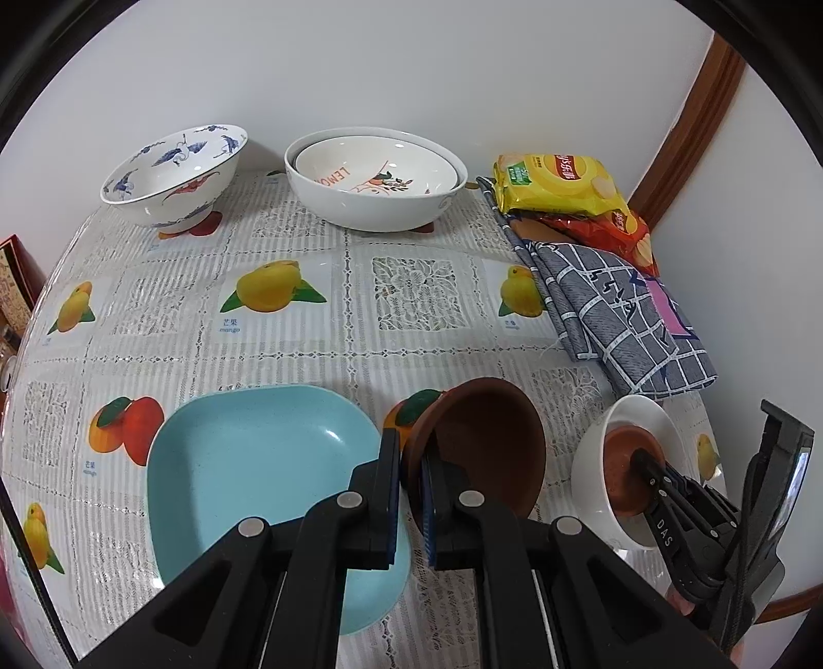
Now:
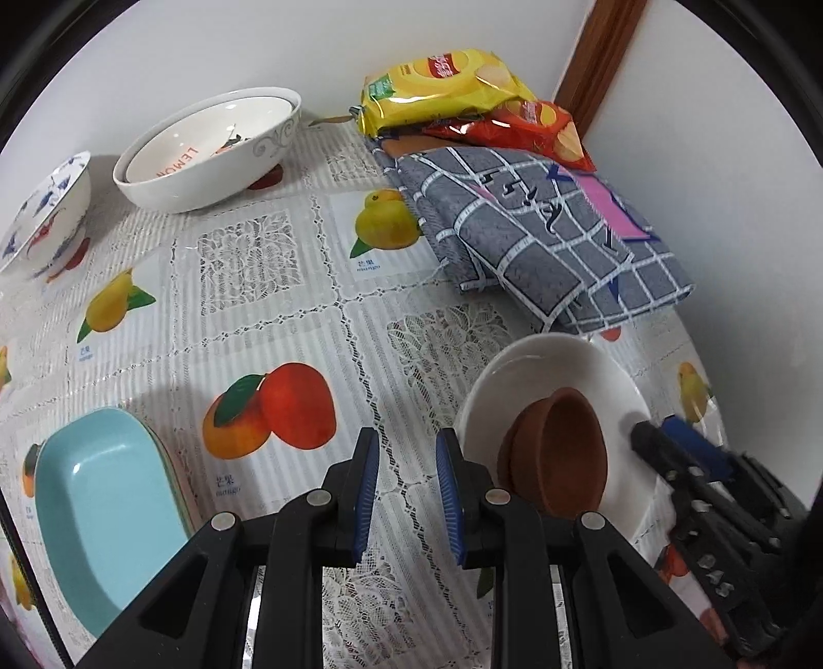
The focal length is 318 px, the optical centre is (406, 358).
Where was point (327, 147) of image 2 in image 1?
[465, 211]
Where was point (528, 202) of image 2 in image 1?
[617, 299]
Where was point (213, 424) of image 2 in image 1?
[394, 423]
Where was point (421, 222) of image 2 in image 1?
[547, 300]
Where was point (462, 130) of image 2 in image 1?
[568, 224]
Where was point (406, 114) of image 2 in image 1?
[534, 203]
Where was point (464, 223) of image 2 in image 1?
[588, 311]
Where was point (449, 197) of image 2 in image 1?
[578, 289]
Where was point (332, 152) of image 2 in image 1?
[470, 217]
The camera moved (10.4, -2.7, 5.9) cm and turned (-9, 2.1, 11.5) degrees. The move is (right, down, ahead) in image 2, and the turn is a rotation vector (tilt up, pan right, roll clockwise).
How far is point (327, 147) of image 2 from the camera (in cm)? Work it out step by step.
Match in image 1: (465, 211)
Lens distortion: too large to triangulate
Depth ≈ 28.1 cm
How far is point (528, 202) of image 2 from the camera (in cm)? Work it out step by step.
Match in image 1: (617, 299)
Lens distortion: too large to triangulate
Depth ≈ 22.9 cm
